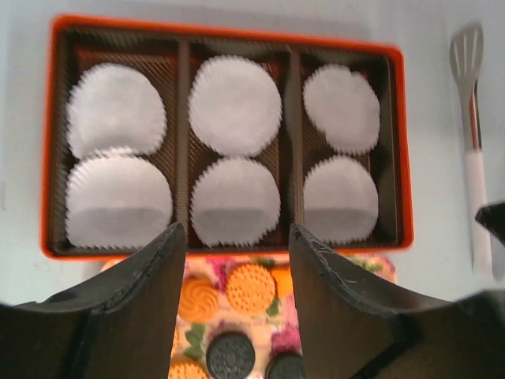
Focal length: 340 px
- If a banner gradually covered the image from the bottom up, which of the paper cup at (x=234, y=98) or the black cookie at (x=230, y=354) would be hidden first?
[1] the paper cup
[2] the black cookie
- [2] the black cookie
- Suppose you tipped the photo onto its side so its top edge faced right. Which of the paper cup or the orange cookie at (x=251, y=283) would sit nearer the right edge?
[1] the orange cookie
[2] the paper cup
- [2] the paper cup
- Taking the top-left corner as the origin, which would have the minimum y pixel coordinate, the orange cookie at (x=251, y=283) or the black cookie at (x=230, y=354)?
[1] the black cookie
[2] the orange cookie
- [2] the orange cookie
